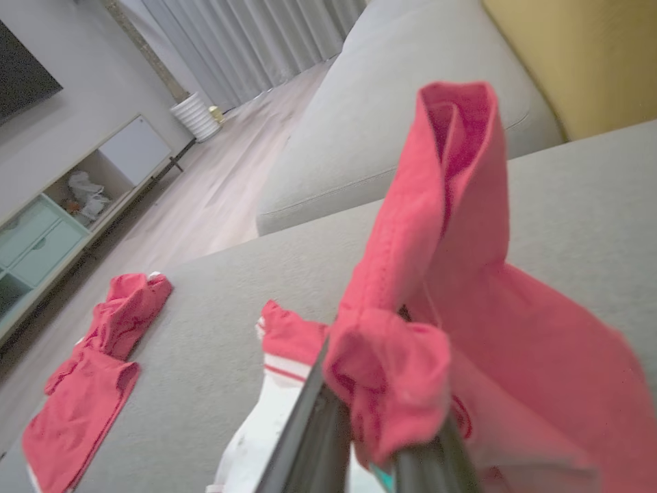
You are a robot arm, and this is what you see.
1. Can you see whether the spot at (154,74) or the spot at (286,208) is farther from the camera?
The spot at (154,74), I'd say.
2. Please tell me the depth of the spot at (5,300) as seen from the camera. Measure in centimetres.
Close to 184 cm.
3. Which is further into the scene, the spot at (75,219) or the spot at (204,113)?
It's the spot at (204,113).
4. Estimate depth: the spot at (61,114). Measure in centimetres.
The camera is 259 cm from the spot at (61,114).
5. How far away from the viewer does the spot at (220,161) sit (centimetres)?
That's 260 cm.
